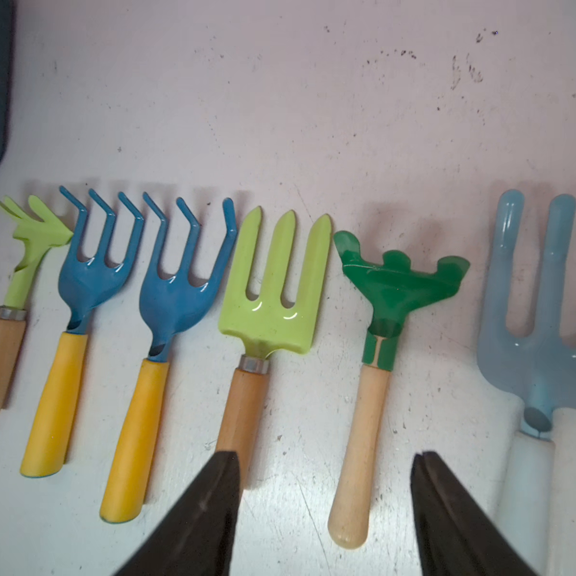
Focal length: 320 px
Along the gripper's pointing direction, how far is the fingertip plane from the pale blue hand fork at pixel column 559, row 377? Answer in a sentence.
Measured along the approach axis, the fingertips are short of the pale blue hand fork at pixel column 559, row 377 by 0.068 metres.
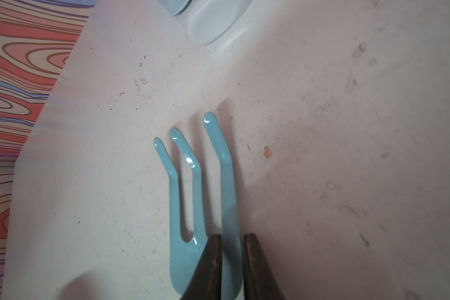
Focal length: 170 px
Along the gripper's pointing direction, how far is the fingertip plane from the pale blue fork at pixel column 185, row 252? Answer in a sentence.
Measured along the approach axis, the fingertips are short of the pale blue fork at pixel column 185, row 252 by 0.012 metres.
